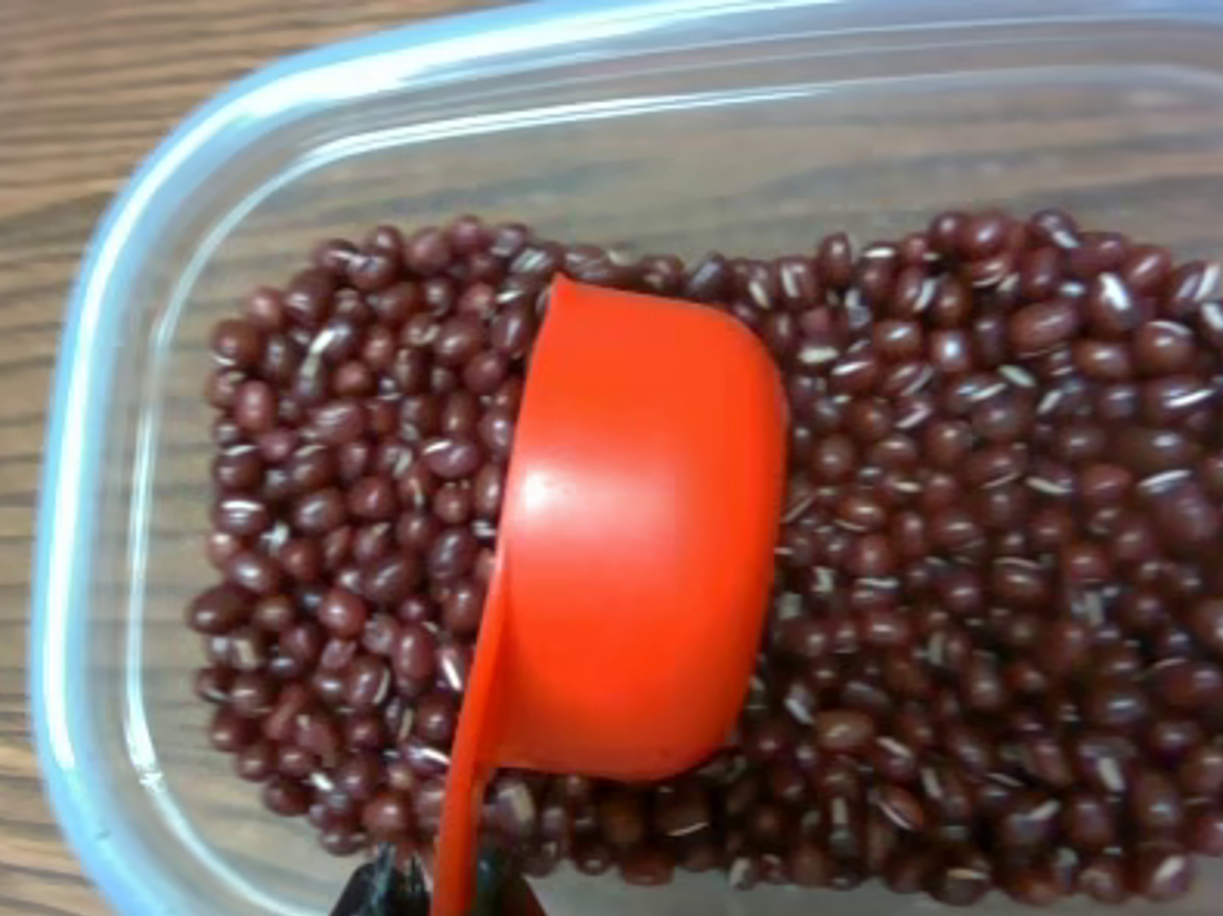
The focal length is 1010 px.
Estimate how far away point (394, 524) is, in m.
0.141
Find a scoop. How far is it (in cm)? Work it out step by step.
Pixel: (639, 527)
Edge pixels: (488, 601), (753, 653)
Size in pixels = sqrt((753 - 488)^2 + (653 - 601)^2) = 270 px
Actual size: about 2.9 cm
Distance from the camera = focal length * actual size / size in pixels = 1010 * 2.9 / 270 = 10.8 cm
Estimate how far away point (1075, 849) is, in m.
0.122
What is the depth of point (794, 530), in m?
0.141
